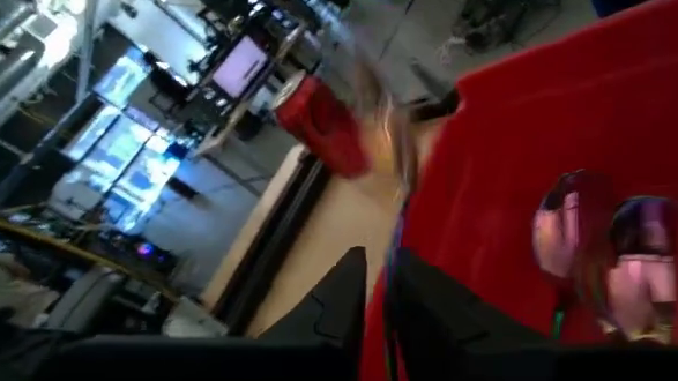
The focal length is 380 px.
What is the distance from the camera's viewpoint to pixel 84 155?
13.824 feet

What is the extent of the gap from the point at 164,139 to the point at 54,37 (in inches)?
56.91

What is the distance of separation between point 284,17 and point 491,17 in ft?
6.542

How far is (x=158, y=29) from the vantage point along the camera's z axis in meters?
4.390

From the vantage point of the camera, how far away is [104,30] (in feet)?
13.865

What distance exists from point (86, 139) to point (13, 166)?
31.00 inches

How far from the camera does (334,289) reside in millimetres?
76

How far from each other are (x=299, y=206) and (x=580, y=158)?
322 millimetres

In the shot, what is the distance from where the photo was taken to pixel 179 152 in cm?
443.9

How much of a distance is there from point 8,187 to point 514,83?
536.6 cm

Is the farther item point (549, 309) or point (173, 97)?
point (173, 97)

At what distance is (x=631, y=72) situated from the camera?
0.486 ft

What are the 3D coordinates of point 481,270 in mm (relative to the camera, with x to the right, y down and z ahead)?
(70, 40, 185)

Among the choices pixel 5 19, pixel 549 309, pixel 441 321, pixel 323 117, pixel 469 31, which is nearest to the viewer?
pixel 441 321

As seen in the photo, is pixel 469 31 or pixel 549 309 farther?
pixel 469 31

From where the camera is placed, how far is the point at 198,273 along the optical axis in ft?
10.142

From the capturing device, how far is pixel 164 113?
443.9 centimetres

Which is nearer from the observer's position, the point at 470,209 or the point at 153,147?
the point at 470,209

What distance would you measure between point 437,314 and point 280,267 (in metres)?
0.383

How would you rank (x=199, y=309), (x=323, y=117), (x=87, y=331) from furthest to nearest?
(x=87, y=331) > (x=199, y=309) > (x=323, y=117)

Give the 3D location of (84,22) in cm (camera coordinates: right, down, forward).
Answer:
(-276.1, -182.3, 406.8)

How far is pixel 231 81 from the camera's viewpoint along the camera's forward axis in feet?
8.056

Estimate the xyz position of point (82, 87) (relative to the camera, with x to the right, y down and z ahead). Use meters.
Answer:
(-2.894, -1.165, 4.215)
